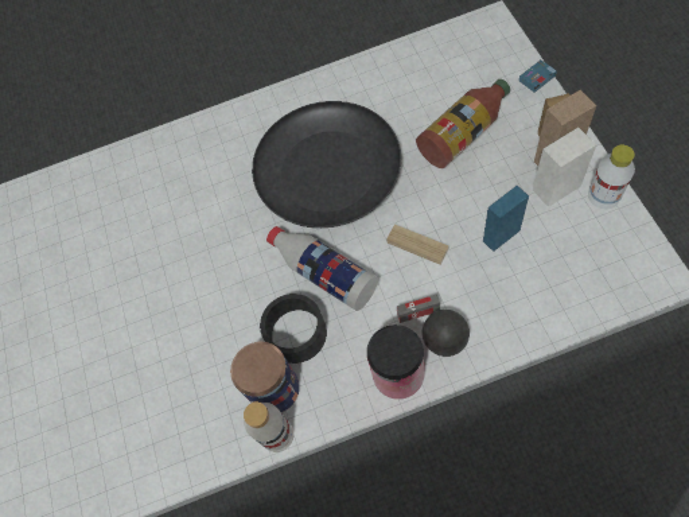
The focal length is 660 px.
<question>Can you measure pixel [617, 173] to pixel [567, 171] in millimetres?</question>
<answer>68</answer>
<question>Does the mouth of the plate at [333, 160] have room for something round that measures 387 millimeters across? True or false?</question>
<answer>false</answer>
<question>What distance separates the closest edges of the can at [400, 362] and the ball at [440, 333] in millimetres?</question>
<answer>15</answer>
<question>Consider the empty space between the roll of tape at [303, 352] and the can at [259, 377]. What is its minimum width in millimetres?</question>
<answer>6</answer>
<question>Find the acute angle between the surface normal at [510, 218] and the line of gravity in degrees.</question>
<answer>89</answer>
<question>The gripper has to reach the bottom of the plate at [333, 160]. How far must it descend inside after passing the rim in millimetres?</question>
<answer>28</answer>
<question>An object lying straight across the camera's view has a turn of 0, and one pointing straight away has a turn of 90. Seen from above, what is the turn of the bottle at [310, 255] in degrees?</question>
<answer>36</answer>
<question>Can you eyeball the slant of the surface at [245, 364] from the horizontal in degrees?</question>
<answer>0</answer>
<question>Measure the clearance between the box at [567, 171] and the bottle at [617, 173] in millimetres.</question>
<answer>13</answer>
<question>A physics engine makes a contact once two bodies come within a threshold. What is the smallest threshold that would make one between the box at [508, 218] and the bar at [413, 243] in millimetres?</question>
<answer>54</answer>
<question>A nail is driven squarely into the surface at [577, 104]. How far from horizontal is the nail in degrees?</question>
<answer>90</answer>
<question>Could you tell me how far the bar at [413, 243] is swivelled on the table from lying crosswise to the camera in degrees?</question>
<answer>28</answer>
